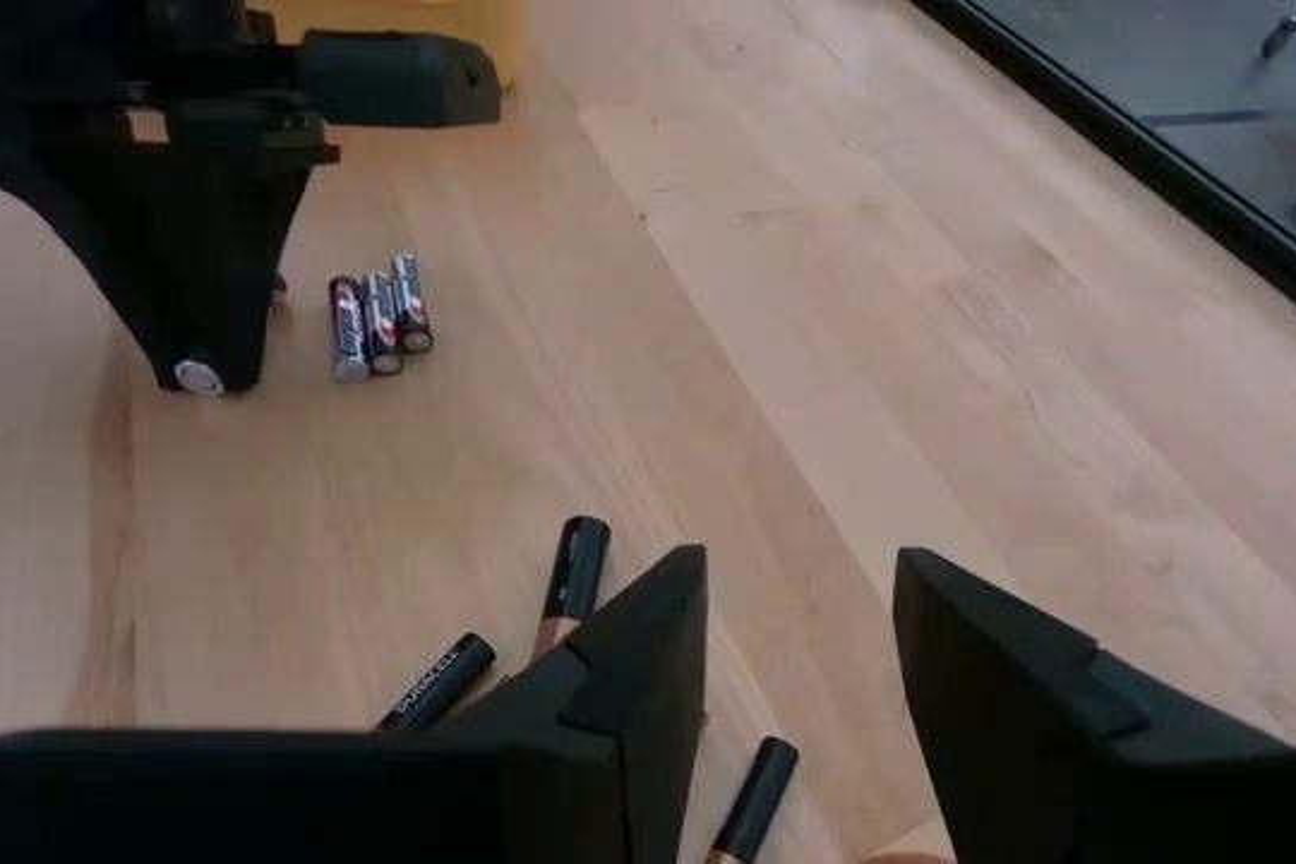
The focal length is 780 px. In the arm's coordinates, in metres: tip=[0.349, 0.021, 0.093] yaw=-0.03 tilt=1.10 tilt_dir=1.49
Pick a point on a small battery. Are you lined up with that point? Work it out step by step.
Small battery: pixel (416, 332)
Going straight down, the gripper lands at: (732, 800)
Offset right in the picture ~ -0.107 m
Offset up in the picture ~ 0.139 m
Picture right, in the arm's axes = (cos(yaw), sin(yaw)) = (cos(-0.03), sin(-0.03)) = (1.000, -0.030)
Picture up, in the arm's axes = (-sin(yaw), cos(yaw)) = (0.030, 1.000)
Move = offset right * picture right + offset up * picture up = -0.107 * (1.000, -0.030) + 0.139 * (0.030, 1.000) = (-0.103, 0.142) m
Target = tip + move = (0.349, 0.021) + (-0.103, 0.142) = (0.246, 0.163) m
Length of the move = sqrt((-0.103)**2 + 0.142**2) = 0.175 m
Lined up (within 0.02 m)? 0.175 >= 0.02, so no
